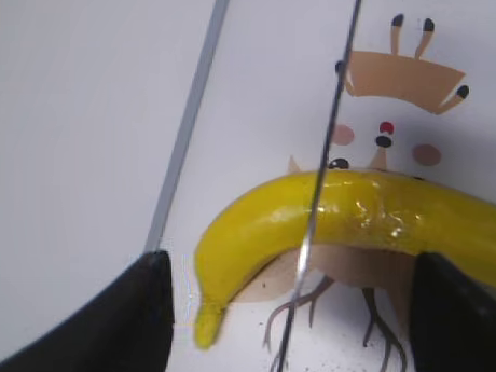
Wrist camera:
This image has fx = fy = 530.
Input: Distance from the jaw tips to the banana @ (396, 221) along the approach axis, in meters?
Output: 0.109m.
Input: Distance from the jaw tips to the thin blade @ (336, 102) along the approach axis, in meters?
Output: 0.173m.
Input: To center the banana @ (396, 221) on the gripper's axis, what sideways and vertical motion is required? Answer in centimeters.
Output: Right 4.9cm, down 4.0cm.
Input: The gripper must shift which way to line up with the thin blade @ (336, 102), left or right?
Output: Right.
